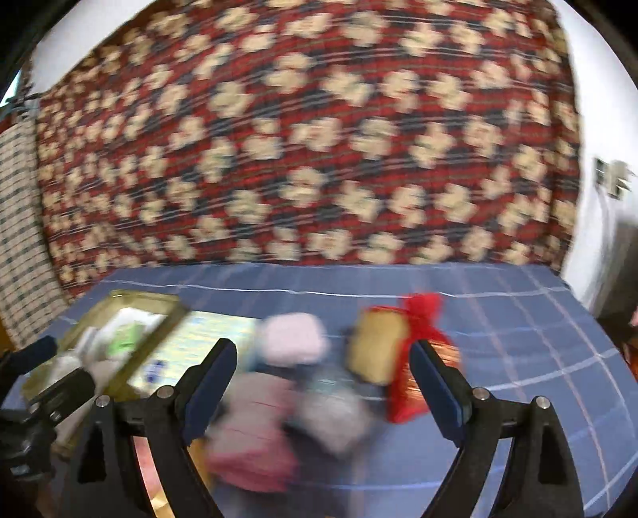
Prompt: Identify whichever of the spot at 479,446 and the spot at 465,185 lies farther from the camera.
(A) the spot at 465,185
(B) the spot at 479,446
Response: (A)

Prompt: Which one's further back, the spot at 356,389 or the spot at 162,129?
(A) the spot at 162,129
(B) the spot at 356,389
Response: (A)

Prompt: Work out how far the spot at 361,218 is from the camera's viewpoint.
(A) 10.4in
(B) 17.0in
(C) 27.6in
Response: (B)

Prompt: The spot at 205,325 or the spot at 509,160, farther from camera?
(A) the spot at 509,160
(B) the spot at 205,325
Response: (A)

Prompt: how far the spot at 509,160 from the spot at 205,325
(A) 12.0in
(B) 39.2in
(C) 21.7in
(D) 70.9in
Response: (C)

